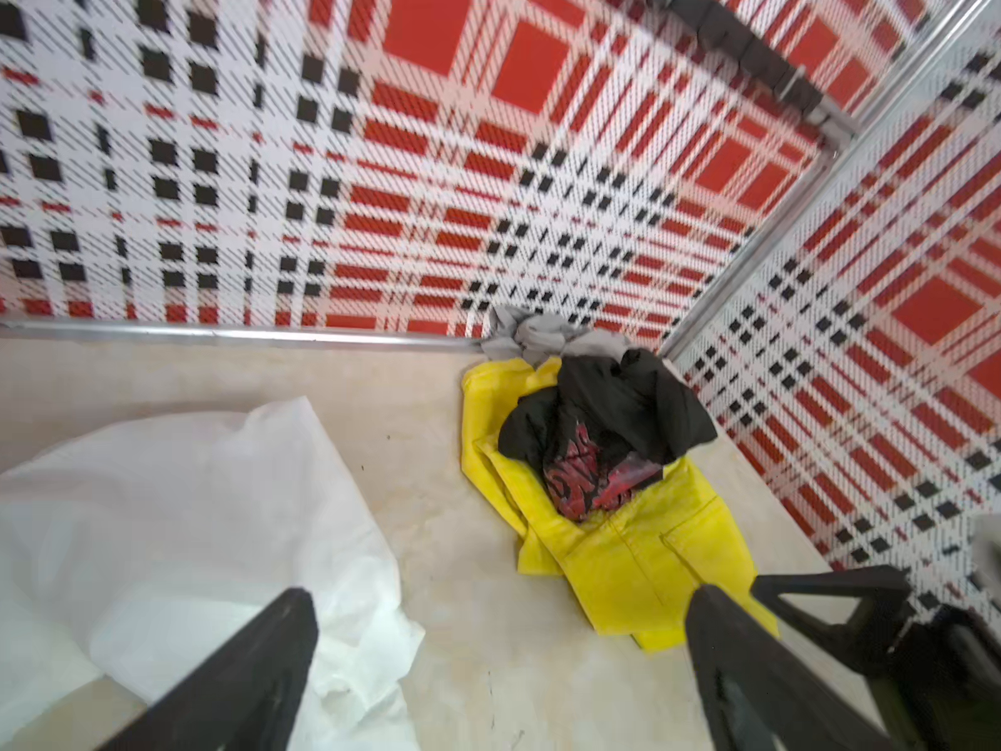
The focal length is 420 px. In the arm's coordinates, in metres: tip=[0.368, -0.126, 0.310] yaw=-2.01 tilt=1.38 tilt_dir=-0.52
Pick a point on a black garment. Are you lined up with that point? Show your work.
Black garment: at (599, 431)
Going straight down, the gripper lands: below the image
Offset right in the image ≈ 0.199 m
Offset up in the image ≈ 0.286 m
Image right, in the arm's axes = (cos(yaw), sin(yaw)) = (cos(-2.01), sin(-2.01)) = (-0.425, -0.905)
Image up, in the arm's axes = (-sin(yaw), cos(yaw)) = (0.905, -0.425)
Move = offset right × image right + offset up × image up = 0.199 × (-0.425, -0.905) + 0.286 × (0.905, -0.425) = (0.174, -0.302) m
Target = tip + move = (0.368, -0.126) + (0.174, -0.302) = (0.542, -0.428) m
Distance to move = √(0.174² + (-0.302)²) = 0.349 m
Lined up (within 0.02 m)? 0.349 ≥ 0.02, so no
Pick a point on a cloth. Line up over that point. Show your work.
Cloth: at (111, 559)
Going straight down, the gripper lands: below the image
Offset right in the image ≈ -0.157 m
Offset up in the image ≈ 0.085 m
Image right, in the arm's axes = (cos(yaw), sin(yaw)) = (cos(-2.01), sin(-2.01)) = (-0.425, -0.905)
Image up, in the arm's axes = (-sin(yaw), cos(yaw)) = (0.905, -0.425)
Move = offset right × image right + offset up × image up = -0.157 × (-0.425, -0.905) + 0.085 × (0.905, -0.425) = (0.144, 0.106) m
Target = tip + move = (0.368, -0.126) + (0.144, 0.106) = (0.512, -0.020) m
Distance to move = √(0.144² + 0.106²) = 0.179 m
Lined up already (within 0.02 m)? 0.179 ≥ 0.02, so no
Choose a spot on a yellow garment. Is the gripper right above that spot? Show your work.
Yellow garment: at (636, 556)
Going straight down, the gripper lands: below the image
Offset right in the image ≈ 0.251 m
Offset up in the image ≈ 0.184 m
Image right, in the arm's axes = (cos(yaw), sin(yaw)) = (cos(-2.01), sin(-2.01)) = (-0.425, -0.905)
Image up, in the arm's axes = (-sin(yaw), cos(yaw)) = (0.905, -0.425)
Move = offset right × image right + offset up × image up = 0.251 × (-0.425, -0.905) + 0.184 × (0.905, -0.425) = (0.060, -0.305) m
Target = tip + move = (0.368, -0.126) + (0.060, -0.305) = (0.428, -0.431) m
Distance to move = √(0.060² + (-0.305)²) = 0.311 m
Lined up (within 0.02 m)? 0.311 ≥ 0.02, so no
